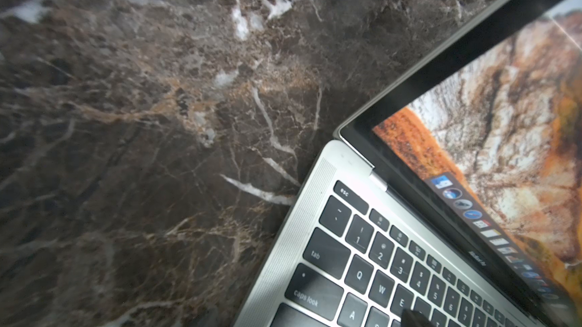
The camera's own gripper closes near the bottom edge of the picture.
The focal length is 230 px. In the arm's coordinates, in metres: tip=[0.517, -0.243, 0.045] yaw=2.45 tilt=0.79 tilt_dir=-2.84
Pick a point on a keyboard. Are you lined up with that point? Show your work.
Keyboard: at (395, 279)
Where the gripper would land if it went straight down: (294, 308)
Gap right in the image: about 0.067 m
Gap up in the image: about 0.006 m
Image right, in the arm's axes = (cos(yaw), sin(yaw)) = (cos(2.45), sin(2.45)) = (-0.770, 0.638)
Image up, in the arm's axes = (-sin(yaw), cos(yaw)) = (-0.638, -0.770)
Move = gap right * image right + gap up * image up = 0.067 * (-0.770, 0.638) + 0.006 * (-0.638, -0.770) = (-0.055, 0.038) m
Goal = tip + move = (0.517, -0.243) + (-0.055, 0.038) = (0.462, -0.205) m
Length of the move = sqrt((-0.055)^2 + 0.038^2) = 0.067 m
Lined up (within 0.02 m)? 0.067 >= 0.02, so no
